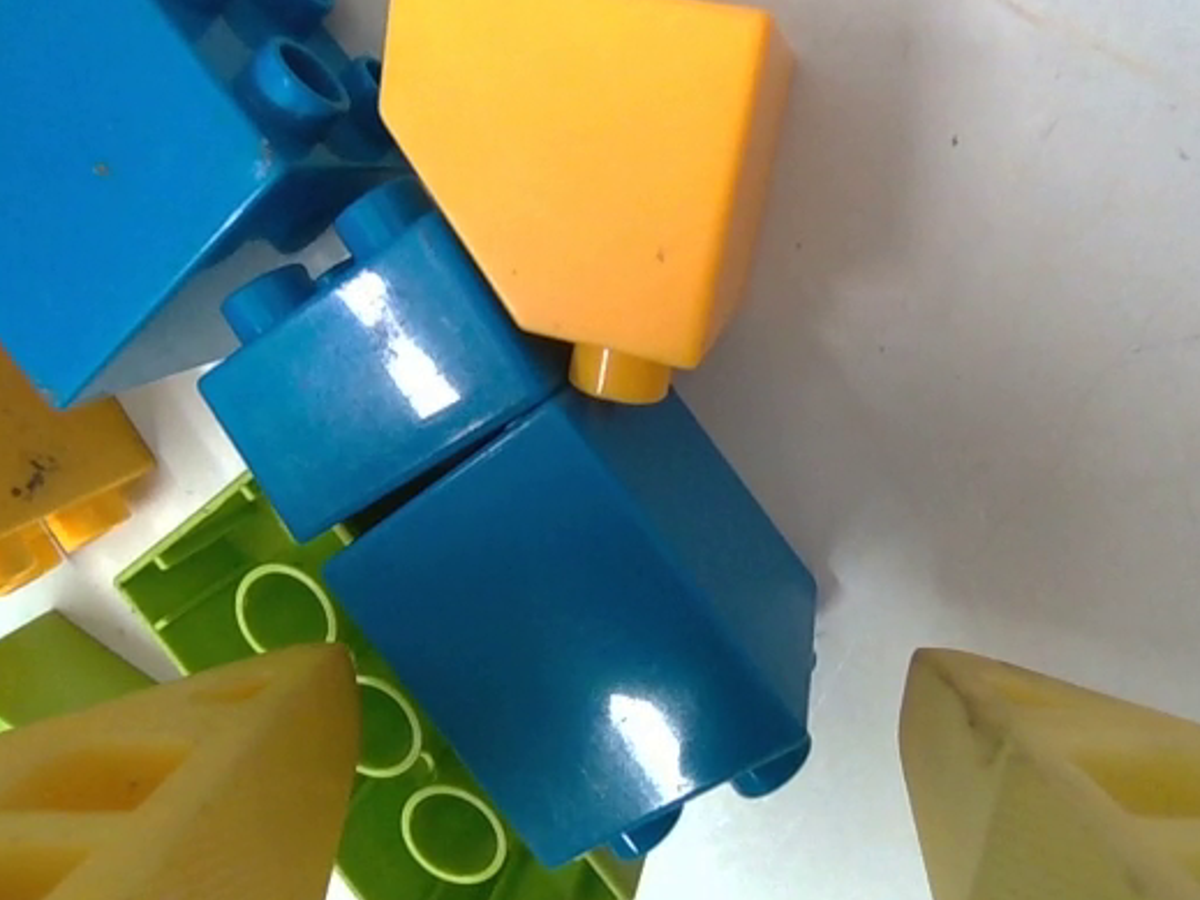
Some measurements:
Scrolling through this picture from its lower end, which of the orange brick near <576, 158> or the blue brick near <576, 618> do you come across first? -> the blue brick
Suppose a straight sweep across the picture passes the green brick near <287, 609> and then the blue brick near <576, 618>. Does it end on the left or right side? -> right
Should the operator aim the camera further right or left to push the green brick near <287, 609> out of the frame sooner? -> right
